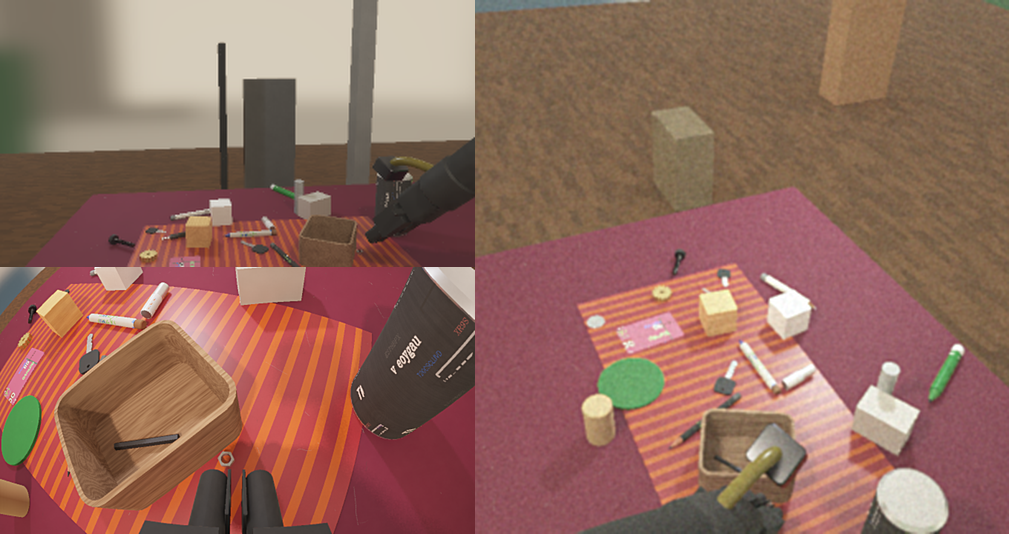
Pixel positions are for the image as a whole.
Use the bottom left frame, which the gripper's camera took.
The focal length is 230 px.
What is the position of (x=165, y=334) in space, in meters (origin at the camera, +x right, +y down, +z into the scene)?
(-0.053, -0.048, 0.157)

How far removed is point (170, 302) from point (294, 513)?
0.241m

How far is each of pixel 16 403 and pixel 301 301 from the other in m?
0.375

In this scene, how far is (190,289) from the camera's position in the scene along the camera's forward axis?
24.4 cm

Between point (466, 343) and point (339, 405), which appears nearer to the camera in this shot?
point (466, 343)

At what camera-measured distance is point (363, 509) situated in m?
0.127

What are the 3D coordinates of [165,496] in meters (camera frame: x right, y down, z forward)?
(-0.050, 0.067, 0.143)

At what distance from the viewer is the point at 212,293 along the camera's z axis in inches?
9.29

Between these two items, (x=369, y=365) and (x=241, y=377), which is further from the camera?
(x=241, y=377)

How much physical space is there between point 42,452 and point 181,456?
173 millimetres

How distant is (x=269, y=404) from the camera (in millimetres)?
168

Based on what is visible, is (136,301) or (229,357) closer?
(229,357)

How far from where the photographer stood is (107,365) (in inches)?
5.52

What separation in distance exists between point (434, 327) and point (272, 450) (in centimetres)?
12.3

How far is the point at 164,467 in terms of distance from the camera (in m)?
0.112

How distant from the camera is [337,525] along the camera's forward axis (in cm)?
12.5

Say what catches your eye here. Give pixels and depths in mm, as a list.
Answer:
- key (89,357): 206 mm
- bin (143,408): 172 mm
- block (269,284): 200 mm
- battery (154,301): 222 mm
- can (419,354): 80 mm
- nut (224,455): 151 mm

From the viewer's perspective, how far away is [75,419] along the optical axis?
141 millimetres
